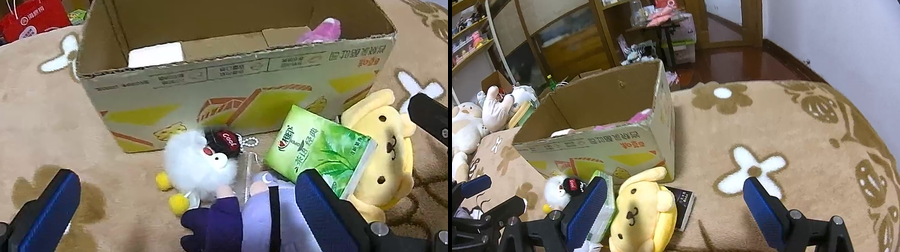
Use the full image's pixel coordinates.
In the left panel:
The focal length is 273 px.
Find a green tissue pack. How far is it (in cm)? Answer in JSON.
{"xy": [320, 152], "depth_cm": 16.7}
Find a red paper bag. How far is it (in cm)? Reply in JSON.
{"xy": [34, 19], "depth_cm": 76.5}
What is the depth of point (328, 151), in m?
0.162
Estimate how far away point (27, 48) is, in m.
0.361
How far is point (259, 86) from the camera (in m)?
0.188
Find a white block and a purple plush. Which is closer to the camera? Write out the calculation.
White block: pixel (155, 53), depth ~ 24.1 cm
Purple plush: pixel (263, 231), depth ~ 15.0 cm
Compare the depths: 15.0 < 24.1
Closer to the camera: purple plush
